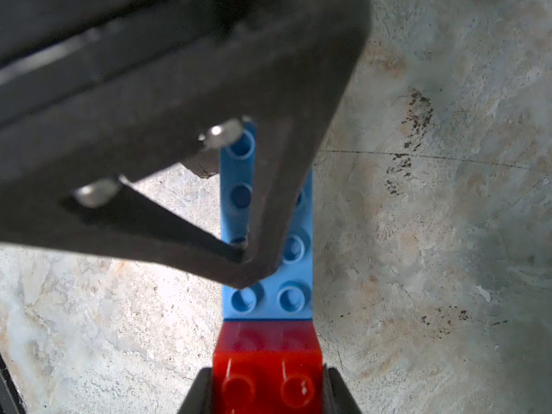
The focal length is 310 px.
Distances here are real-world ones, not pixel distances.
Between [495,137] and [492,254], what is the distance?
64 mm

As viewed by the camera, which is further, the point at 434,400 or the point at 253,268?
the point at 434,400

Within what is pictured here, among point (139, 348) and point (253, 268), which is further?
point (139, 348)

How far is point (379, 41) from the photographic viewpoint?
181 millimetres

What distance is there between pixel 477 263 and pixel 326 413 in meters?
0.151

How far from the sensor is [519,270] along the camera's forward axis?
7.50 inches

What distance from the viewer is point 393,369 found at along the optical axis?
19.0 centimetres

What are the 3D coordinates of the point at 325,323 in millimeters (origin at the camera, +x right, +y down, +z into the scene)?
(29, 65, 187)

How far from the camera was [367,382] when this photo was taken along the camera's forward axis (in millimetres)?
190

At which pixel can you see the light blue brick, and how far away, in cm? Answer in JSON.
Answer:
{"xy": [291, 271], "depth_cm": 10.3}

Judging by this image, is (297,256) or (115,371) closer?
(297,256)

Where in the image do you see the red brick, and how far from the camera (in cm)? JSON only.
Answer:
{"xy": [268, 395], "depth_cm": 8.5}

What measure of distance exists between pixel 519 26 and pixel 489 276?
0.442 feet

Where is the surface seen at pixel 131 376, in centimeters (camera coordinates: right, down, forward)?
(-8.9, 9.7, 18.4)

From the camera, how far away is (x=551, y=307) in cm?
19.2

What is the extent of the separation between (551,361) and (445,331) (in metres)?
0.067

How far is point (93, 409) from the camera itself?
18.4cm

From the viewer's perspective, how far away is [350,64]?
0.154 ft

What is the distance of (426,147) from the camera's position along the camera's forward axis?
18.5 centimetres
